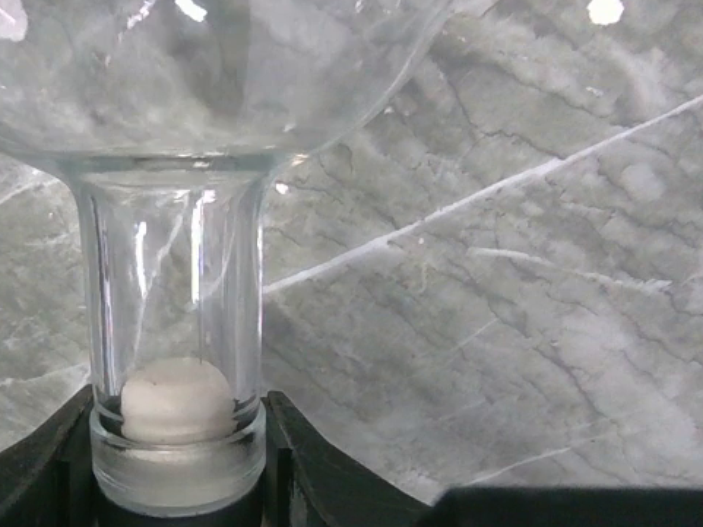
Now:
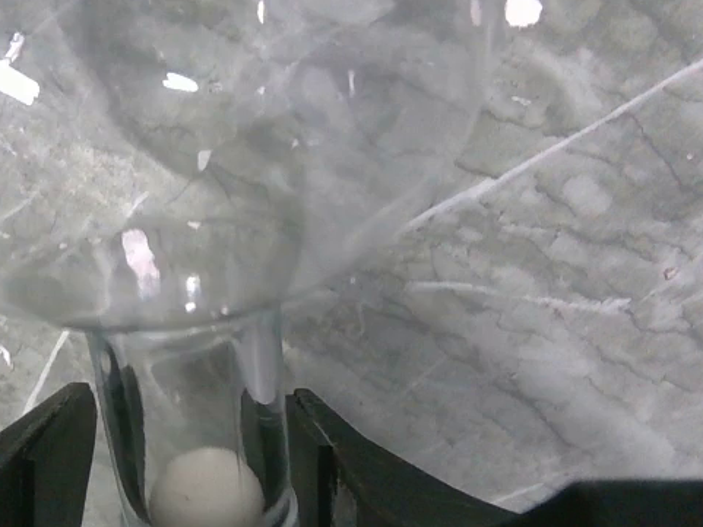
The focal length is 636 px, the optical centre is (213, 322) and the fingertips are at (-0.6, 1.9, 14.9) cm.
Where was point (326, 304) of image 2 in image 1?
[394, 261]
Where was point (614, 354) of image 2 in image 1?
[650, 331]
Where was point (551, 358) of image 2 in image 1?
[592, 330]
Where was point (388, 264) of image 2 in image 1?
[454, 229]
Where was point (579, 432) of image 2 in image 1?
[609, 402]
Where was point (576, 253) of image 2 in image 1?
[627, 234]
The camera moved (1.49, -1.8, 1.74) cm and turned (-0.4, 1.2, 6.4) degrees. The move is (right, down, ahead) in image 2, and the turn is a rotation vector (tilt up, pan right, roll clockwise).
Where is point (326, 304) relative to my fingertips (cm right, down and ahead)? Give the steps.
Same point in image 1: (394, 261)
Lens distortion: small
Without the rotation = (394, 261) rotated by (0.4, -1.2, -6.4) degrees = (372, 238)
Parallax in y = 238 - 304 = -66 px
Pixels from centre = 238 - 322 = -84 px
Depth = (focal length * move down - pixels from centre * move ahead) / parallax = (636 * (-1.8) - (-84) * 1.74) / (-66) = (-1144.8 - (-146.16)) / (-66) = -998.64 / (-66) = 15.1 cm
Right of the camera = (x - centre x) * depth / focal length = (326 - 213) * 15.1 / 636 = 2.7 cm
Down from the camera = (y - centre y) * depth / focal length = (304 - 322) * 15.1 / 636 = -0.4 cm
From the fingertips = (right, down, depth) - fingertips = (2.7, -0.4, 15.1) - (-0.6, 1.9, 14.9) = (3.3, -2.3, 0.2) cm
Would closing now pinch that exact spot? no
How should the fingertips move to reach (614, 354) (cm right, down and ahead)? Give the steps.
Same point in image 1: (650, 331)
Lens distortion: small
Without the rotation = (650, 331) rotated by (0.4, -1.2, -6.4) degrees = (629, 279)
Parallax in y = 279 - 354 = -75 px
Pixels from centre = 279 - 322 = -43 px
Depth = (focal length * move down - pixels from centre * move ahead) / parallax = (636 * (-1.8) - (-43) * 1.74) / (-75) = (-1144.8 - (-74.82)) / (-75) = -1069.98 / (-75) = 14.3 cm
Right of the camera = (x - centre x) * depth / focal length = (614 - 213) * 14.3 / 636 = 9.0 cm
Down from the camera = (y - centre y) * depth / focal length = (354 - 322) * 14.3 / 636 = 0.7 cm
From the fingertips = (right, down, depth) - fingertips = (9.0, 0.7, 14.3) - (-0.6, 1.9, 14.9) = (9.6, -1.2, -0.6) cm
Would closing now pinch that exact spot? no
